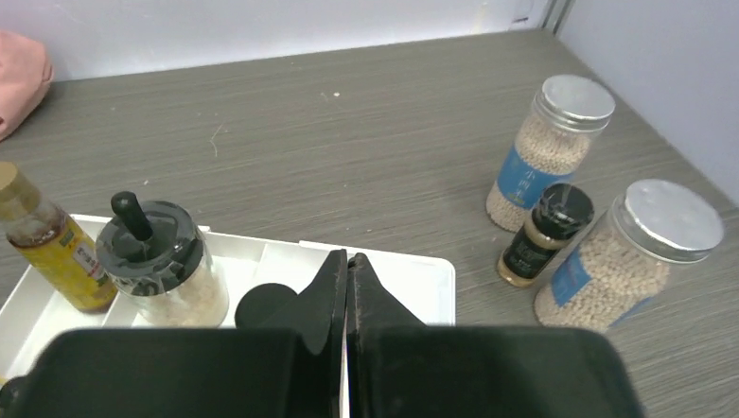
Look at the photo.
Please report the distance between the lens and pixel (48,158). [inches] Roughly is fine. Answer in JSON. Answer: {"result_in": 17}
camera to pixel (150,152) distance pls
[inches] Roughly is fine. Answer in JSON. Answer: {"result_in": 18}
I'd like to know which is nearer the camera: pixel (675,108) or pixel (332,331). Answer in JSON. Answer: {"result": "pixel (332,331)"}
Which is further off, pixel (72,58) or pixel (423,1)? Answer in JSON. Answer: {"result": "pixel (423,1)"}
